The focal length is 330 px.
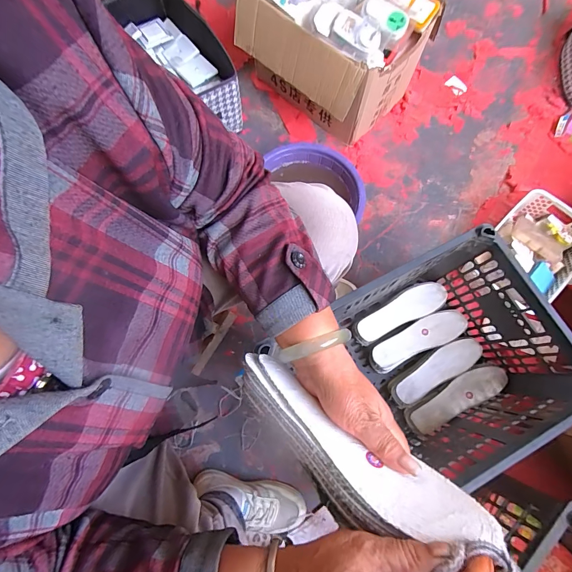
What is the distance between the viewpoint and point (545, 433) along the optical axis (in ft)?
1.673

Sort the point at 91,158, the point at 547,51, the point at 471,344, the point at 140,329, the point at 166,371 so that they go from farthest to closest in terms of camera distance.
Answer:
1. the point at 547,51
2. the point at 471,344
3. the point at 166,371
4. the point at 140,329
5. the point at 91,158

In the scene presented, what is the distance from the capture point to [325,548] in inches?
8.47

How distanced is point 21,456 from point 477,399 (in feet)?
2.644

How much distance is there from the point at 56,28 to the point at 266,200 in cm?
19.8

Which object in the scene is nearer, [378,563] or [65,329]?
[65,329]

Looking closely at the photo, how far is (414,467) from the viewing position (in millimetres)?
265

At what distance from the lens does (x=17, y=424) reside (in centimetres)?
16.1

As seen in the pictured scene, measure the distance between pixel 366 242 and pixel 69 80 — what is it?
0.804 metres

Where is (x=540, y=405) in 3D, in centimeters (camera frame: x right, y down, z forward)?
(46.6, 21.8, 60.3)

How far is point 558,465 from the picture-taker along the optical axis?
0.750 meters

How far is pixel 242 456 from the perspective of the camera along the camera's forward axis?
0.757 metres

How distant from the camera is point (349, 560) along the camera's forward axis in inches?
8.03

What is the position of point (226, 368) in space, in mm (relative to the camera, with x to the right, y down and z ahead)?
(-145, 202, 805)

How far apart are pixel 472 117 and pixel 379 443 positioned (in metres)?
1.104

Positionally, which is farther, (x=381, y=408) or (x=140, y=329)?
(x=381, y=408)

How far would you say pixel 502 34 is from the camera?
3.579ft

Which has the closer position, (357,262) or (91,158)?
(91,158)

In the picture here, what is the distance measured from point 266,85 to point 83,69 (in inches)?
39.32

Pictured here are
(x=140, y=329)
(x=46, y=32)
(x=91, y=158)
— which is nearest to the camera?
(x=46, y=32)

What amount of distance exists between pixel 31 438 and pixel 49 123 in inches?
7.05

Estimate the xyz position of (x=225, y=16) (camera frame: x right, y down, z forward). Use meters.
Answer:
(-0.214, -0.947, 1.156)

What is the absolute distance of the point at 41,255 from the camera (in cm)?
16.1
